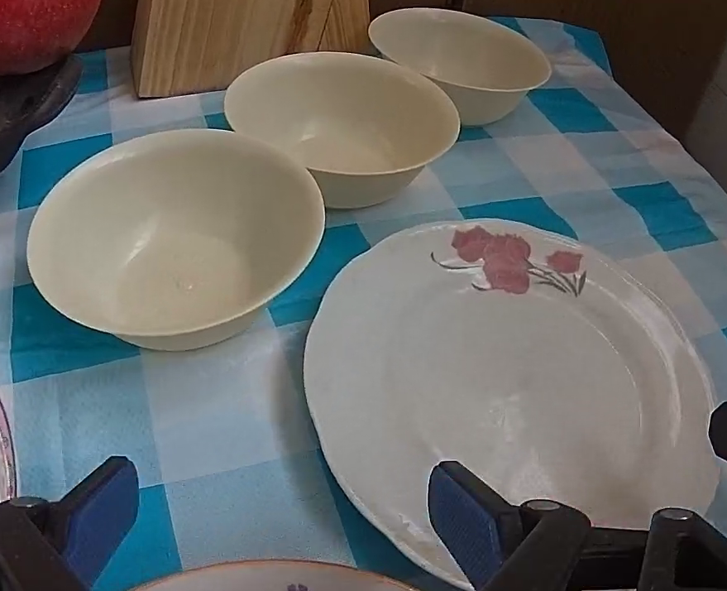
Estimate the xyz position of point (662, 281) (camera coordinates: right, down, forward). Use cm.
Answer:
(16.3, -0.9, 30.7)

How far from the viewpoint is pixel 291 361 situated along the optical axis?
243 mm

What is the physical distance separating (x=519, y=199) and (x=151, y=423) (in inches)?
8.93

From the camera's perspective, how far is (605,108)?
426 millimetres

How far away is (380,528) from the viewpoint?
185 millimetres

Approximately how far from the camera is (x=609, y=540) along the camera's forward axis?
91 mm

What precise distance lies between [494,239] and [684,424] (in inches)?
4.76

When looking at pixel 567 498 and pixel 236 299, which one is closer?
pixel 567 498

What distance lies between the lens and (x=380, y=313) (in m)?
0.248

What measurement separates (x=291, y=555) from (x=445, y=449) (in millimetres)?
66

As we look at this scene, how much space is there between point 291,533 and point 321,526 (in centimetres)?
1.1

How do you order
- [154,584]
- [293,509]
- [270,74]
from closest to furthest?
[154,584]
[293,509]
[270,74]

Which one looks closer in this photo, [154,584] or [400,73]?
[154,584]

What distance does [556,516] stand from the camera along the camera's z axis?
0.097m

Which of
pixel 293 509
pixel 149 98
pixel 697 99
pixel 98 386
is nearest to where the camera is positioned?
pixel 293 509

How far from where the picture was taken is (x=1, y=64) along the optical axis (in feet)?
0.713

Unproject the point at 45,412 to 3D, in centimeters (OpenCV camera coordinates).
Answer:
(-12.2, 4.5, 21.1)

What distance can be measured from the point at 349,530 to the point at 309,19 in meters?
0.301

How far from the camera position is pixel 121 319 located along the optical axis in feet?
0.777

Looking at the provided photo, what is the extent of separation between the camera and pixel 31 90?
236 millimetres

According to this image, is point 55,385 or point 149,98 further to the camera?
point 149,98

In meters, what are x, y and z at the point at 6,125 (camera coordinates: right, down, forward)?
(-0.149, -0.075, 0.223)

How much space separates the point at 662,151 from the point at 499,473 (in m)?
0.300
